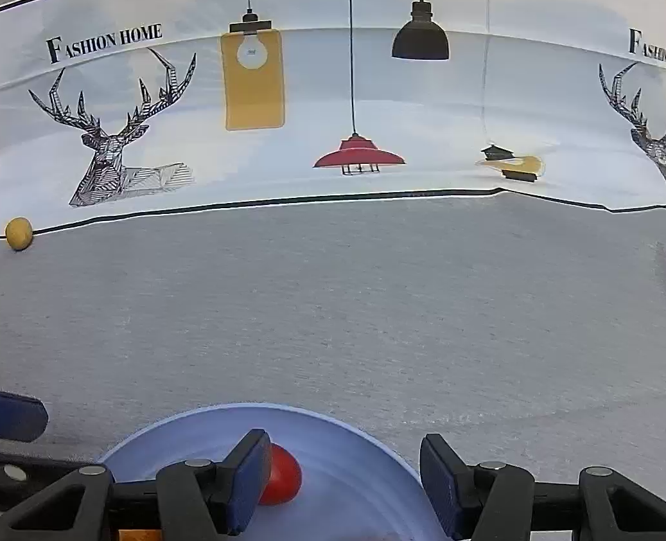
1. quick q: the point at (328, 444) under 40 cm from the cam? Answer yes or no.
yes
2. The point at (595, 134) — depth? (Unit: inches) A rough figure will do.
about 19 in
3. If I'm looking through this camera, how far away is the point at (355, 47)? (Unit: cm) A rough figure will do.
about 44 cm
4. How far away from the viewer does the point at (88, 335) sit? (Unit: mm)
about 295 mm
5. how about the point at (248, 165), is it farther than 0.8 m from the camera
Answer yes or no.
no
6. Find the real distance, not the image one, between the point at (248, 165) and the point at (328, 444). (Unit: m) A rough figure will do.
about 0.28 m
